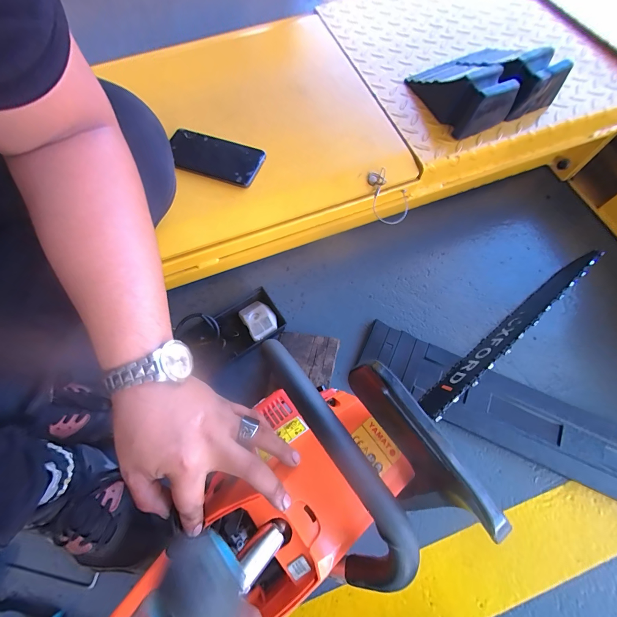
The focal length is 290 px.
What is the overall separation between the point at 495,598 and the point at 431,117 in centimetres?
73.8

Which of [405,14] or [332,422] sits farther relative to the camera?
[405,14]

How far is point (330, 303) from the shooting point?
0.59 m

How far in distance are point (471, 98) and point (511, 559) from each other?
69.3cm

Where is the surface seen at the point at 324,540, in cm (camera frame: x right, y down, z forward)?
(1.5, 21.3, 26.7)

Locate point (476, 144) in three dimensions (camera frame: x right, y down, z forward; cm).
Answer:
(26.9, -26.4, 46.6)

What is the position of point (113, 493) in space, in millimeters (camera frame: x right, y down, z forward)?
(-284, 269, 422)

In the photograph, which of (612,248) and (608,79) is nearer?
(608,79)

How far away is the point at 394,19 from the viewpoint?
59.9cm

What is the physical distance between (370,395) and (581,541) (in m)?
0.46

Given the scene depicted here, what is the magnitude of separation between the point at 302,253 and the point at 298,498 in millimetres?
467

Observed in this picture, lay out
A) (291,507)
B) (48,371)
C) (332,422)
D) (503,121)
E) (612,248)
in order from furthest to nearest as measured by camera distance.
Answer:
(612,248) > (503,121) > (48,371) > (291,507) > (332,422)

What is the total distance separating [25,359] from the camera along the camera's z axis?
374mm

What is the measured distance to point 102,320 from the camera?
24.5 cm

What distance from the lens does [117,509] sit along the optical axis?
1.357ft

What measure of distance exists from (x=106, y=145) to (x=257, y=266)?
375mm

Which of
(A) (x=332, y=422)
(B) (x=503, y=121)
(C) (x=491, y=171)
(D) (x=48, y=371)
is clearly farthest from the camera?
(C) (x=491, y=171)

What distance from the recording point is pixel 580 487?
0.46 meters

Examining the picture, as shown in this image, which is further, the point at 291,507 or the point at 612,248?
the point at 612,248

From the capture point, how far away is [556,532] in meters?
0.44

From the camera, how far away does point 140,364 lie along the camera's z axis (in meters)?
0.24

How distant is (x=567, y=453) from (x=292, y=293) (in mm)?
533

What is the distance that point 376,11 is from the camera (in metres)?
0.59
